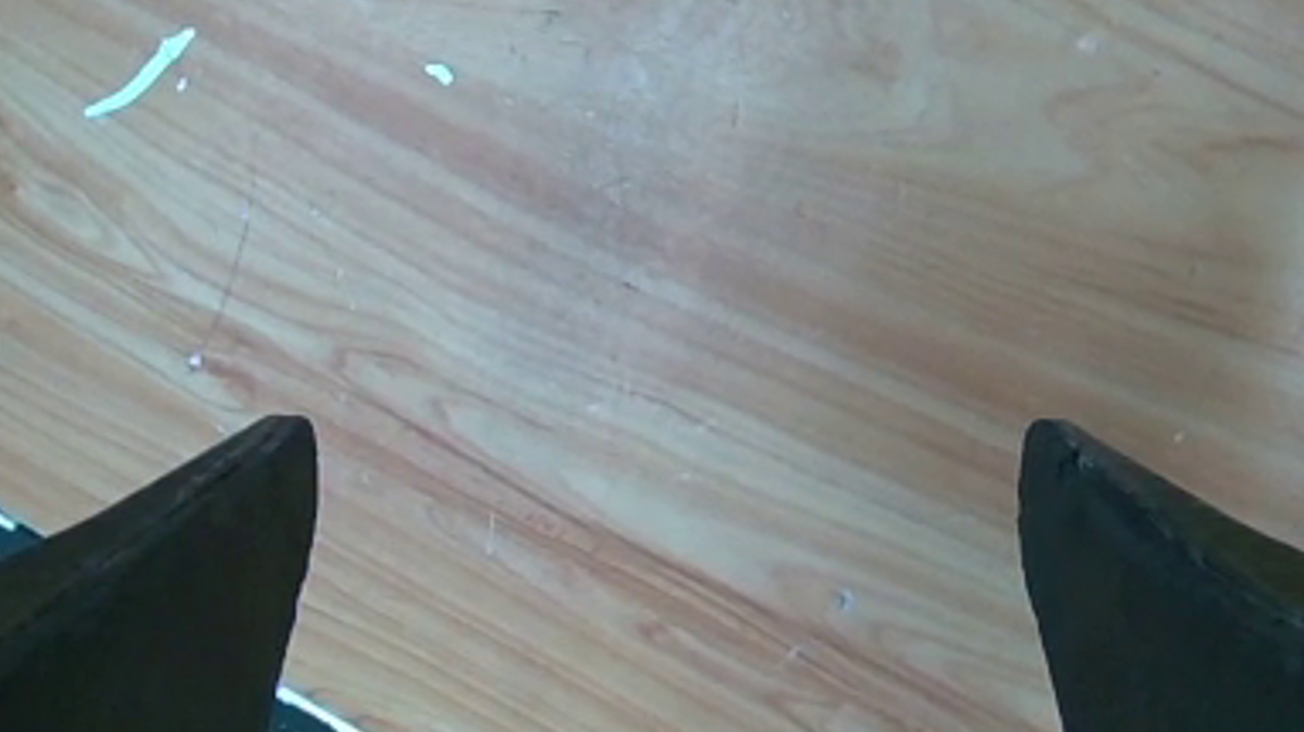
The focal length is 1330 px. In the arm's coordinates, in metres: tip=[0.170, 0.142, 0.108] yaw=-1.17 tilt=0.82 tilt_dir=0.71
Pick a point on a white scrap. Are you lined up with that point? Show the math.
White scrap: pixel (141, 83)
Going straight down, the gripper lands at: (803, 332)
Error right in the picture ≈ -0.145 m
Error up in the picture ≈ 0.047 m
Picture right, in the arm's axes = (cos(yaw), sin(yaw)) = (cos(-1.17), sin(-1.17)) = (0.390, -0.921)
Picture up, in the arm's axes = (-sin(yaw), cos(yaw)) = (0.921, 0.390)
Move = error right × picture right + error up × picture up = -0.145 × (0.390, -0.921) + 0.047 × (0.921, 0.390) = (-0.013, 0.152) m
Goal = tip + move = (0.170, 0.142) + (-0.013, 0.152) = (0.157, 0.294) m
Distance to move = √((-0.013)² + 0.152²) = 0.153 m
Lined up (within 0.02 m)? 0.153 ≥ 0.02, so no
